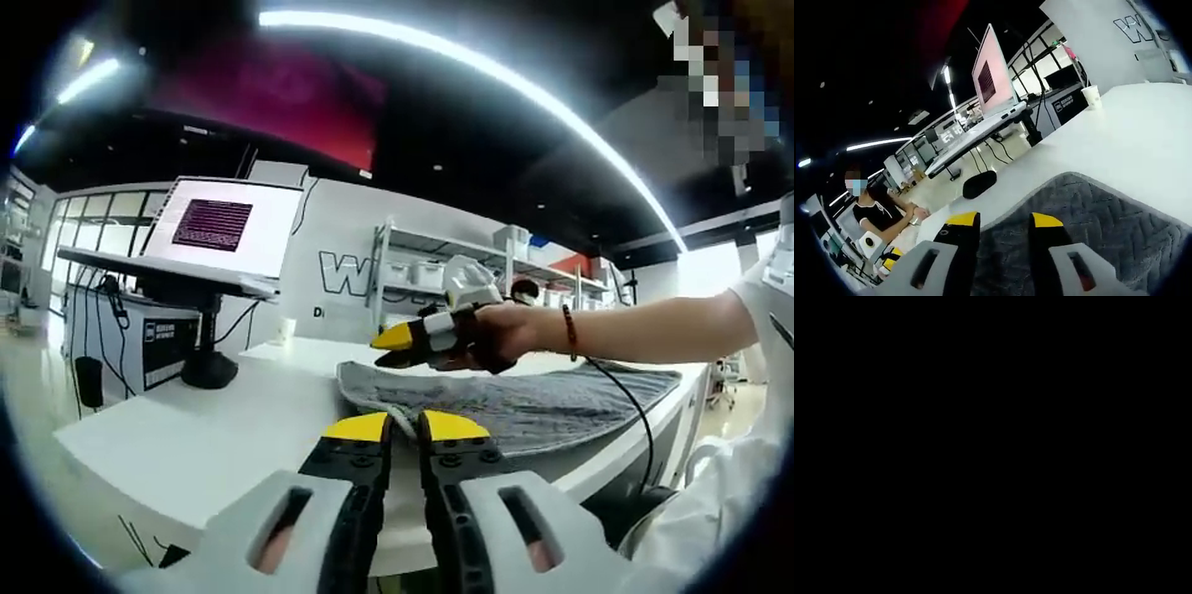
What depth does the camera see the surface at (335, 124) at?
It's roughly 1.6 feet from the lens.
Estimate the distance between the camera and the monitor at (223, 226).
The monitor at (223, 226) sits about 1.4 feet away.
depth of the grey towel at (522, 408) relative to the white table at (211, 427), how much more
Roughly 0.4 feet farther from the camera.
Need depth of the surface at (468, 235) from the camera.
About 11.6 feet.
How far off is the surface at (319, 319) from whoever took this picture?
9.2 feet or so.
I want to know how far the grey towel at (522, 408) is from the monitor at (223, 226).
Estimated: 1.9 feet.
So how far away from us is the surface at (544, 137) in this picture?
Depth: 7.2 feet.
